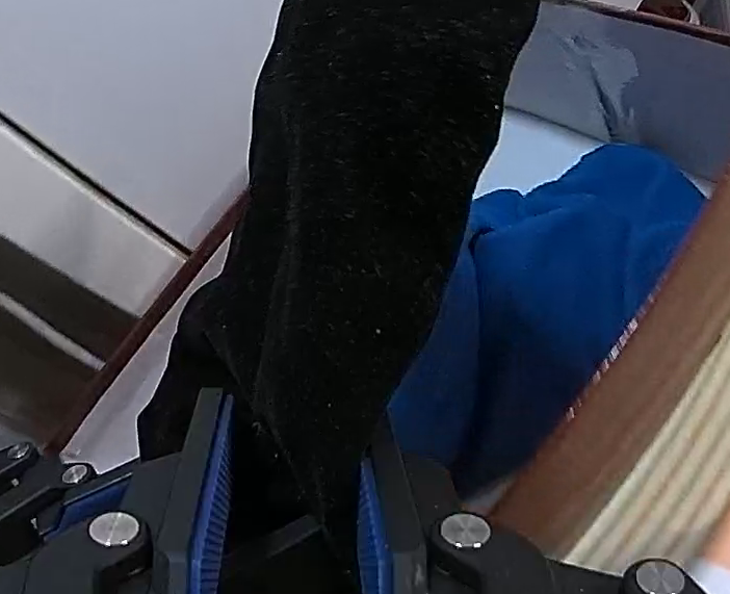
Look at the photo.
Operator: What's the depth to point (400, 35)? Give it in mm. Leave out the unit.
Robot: 93
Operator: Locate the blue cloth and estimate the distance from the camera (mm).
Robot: (556, 269), 255 mm
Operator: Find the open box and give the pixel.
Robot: (681, 342)
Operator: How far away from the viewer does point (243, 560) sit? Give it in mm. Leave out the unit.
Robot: 112
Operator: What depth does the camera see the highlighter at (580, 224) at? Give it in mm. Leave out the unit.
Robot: highlighter not visible
